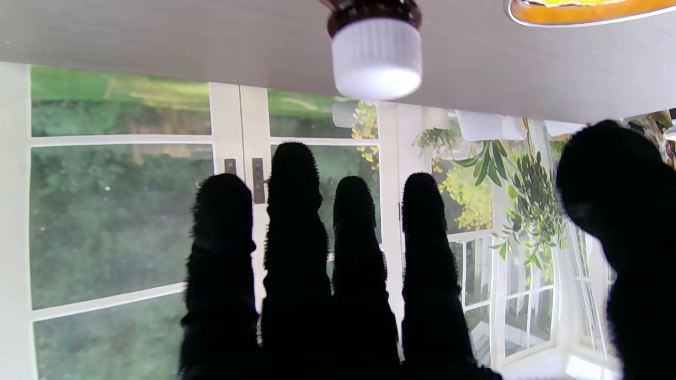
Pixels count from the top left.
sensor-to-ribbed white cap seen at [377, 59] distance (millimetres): 86
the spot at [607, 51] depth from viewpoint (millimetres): 395
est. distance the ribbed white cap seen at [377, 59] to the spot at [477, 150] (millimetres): 670
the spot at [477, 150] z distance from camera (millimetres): 682
